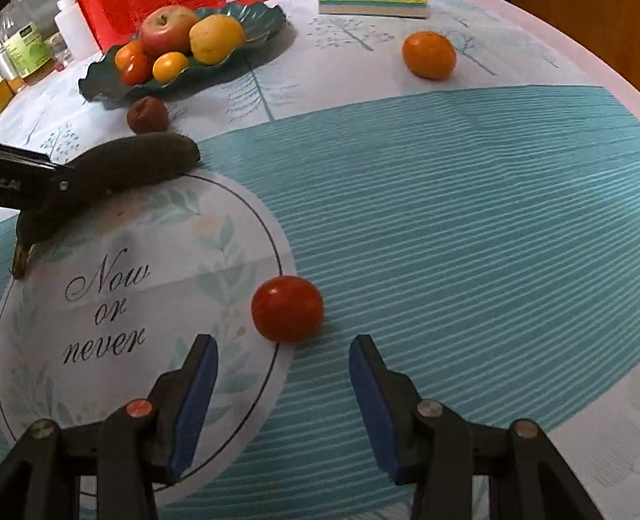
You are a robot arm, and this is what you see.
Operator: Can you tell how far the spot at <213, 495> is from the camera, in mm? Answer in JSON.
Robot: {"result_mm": 104}
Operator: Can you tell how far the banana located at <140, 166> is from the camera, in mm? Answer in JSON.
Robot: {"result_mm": 181}
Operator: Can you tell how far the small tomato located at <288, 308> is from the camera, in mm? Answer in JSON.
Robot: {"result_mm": 122}
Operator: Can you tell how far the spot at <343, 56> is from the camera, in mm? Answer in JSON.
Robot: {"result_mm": 271}
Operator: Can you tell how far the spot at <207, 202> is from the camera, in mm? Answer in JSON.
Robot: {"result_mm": 184}
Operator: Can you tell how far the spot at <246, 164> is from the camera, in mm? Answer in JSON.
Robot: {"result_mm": 198}
